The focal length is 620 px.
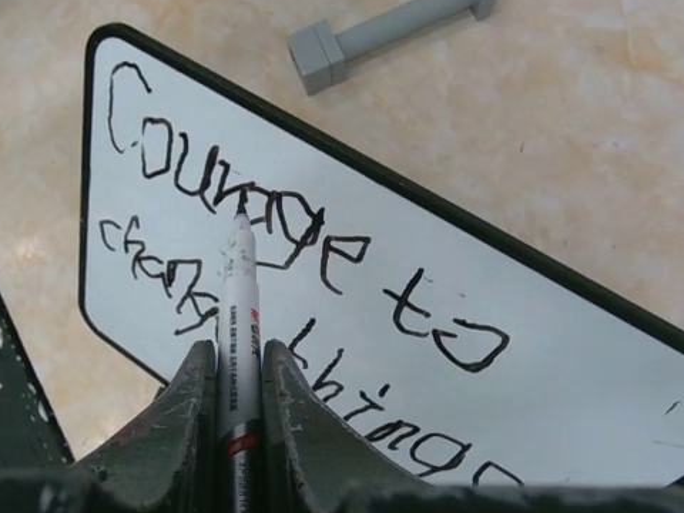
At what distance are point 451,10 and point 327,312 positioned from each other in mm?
247

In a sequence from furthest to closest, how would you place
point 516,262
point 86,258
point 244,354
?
1. point 86,258
2. point 516,262
3. point 244,354

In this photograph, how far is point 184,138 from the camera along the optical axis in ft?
0.87

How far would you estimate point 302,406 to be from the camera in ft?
0.32

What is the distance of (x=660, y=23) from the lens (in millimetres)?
430

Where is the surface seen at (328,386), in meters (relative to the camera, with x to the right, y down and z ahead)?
(-0.007, 0.064, 0.305)

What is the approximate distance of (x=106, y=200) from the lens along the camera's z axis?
31.1 cm

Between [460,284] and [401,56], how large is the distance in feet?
0.80

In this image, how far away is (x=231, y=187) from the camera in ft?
0.88

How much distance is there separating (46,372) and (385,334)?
26.5 cm

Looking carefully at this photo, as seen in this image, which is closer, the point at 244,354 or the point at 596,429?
the point at 244,354

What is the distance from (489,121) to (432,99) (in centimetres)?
4.0

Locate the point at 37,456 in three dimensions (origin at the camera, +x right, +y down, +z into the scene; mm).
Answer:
(-207, 136, 392)

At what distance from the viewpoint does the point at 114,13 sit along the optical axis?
0.45 m

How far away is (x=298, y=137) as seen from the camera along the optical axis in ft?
0.78

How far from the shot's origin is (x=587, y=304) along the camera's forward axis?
222mm

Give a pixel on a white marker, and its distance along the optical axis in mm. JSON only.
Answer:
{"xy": [235, 282], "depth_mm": 153}

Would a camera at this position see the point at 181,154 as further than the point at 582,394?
Yes
